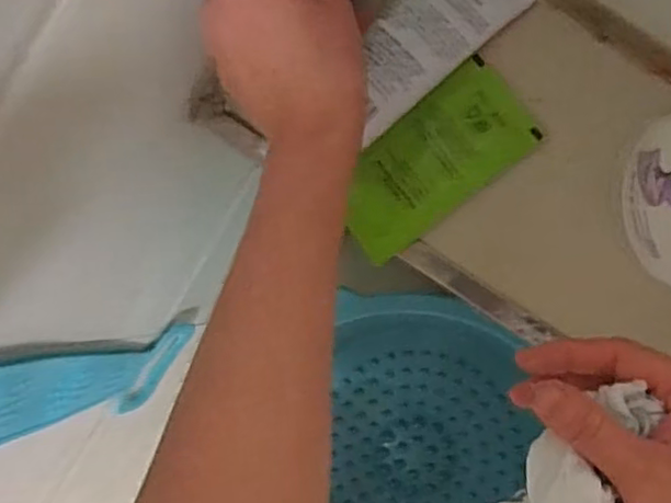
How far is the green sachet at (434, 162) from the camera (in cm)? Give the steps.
Edges: (347, 228), (518, 97)
True size ≈ 12.2 cm
Size in the image = √((518 − 347)² + (228 − 97)²) = 215 px
Focal length ≈ 720 px
Distance from the camera = focal length × true size ÷ size in the image = 720 × 12.2 ÷ 215 = 40.9 cm
